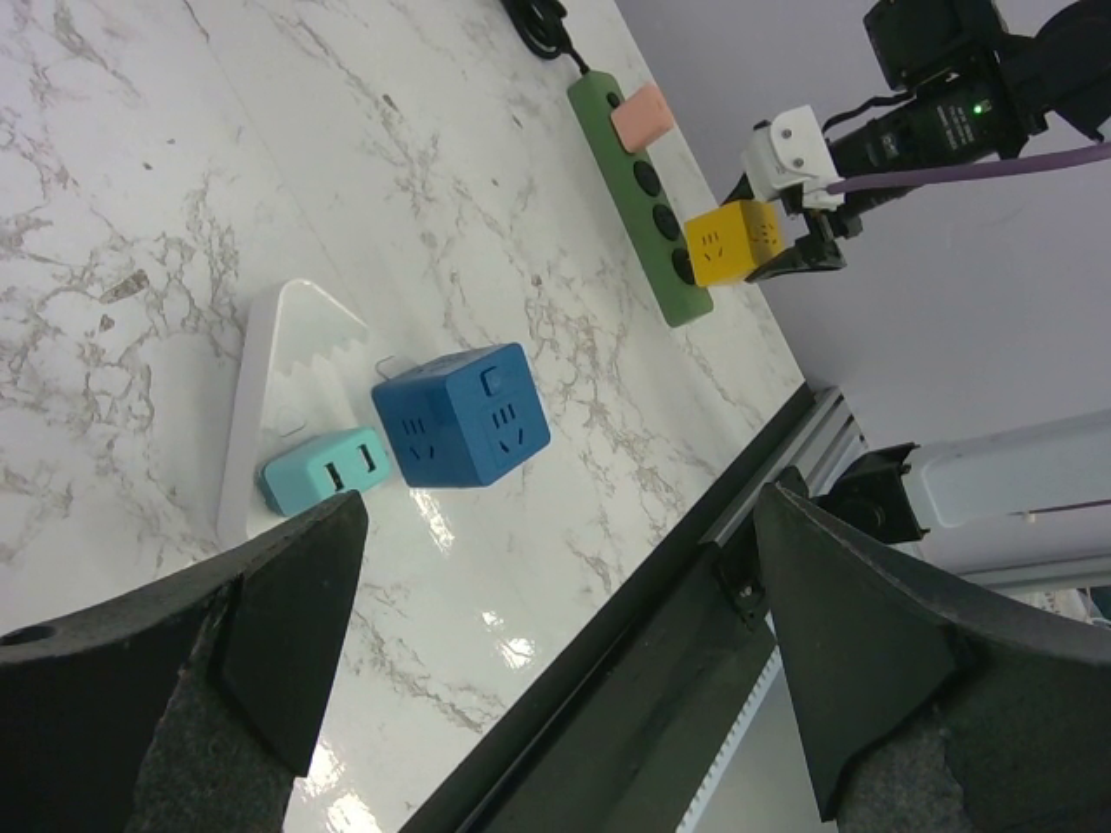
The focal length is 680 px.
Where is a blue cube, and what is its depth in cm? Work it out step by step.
Location: (464, 420)
Endpoints: (393, 448), (538, 393)
Size in pixels = sqrt((538 - 393)^2 + (448 - 393)^2) = 155 px
Physical size: about 8.1 cm
Distance from the camera = focal length * physical size / size in pixels = 680 * 8.1 / 155 = 35.5 cm
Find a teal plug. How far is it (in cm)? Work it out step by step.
Location: (341, 460)
Endpoints: (262, 491), (383, 449)
Size in pixels = sqrt((383 - 262)^2 + (491 - 449)^2) = 128 px
Physical size: about 5.8 cm
Distance from the camera = focal length * physical size / size in pixels = 680 * 5.8 / 128 = 30.8 cm
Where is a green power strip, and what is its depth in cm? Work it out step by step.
Location: (653, 226)
Endpoints: (587, 74), (693, 318)
Size in pixels = sqrt((693 - 587)^2 + (318 - 74)^2) = 266 px
Physical size: about 24.5 cm
Distance from the camera = focal length * physical size / size in pixels = 680 * 24.5 / 266 = 62.6 cm
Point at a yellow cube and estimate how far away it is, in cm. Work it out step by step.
Location: (735, 238)
Endpoints: (690, 251), (779, 232)
Size in pixels = sqrt((779 - 690)^2 + (251 - 232)^2) = 91 px
Physical size: about 7.6 cm
Distance from the camera = focal length * physical size / size in pixels = 680 * 7.6 / 91 = 56.8 cm
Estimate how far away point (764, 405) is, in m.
0.722
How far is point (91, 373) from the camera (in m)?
0.303
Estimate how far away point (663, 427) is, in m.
0.588
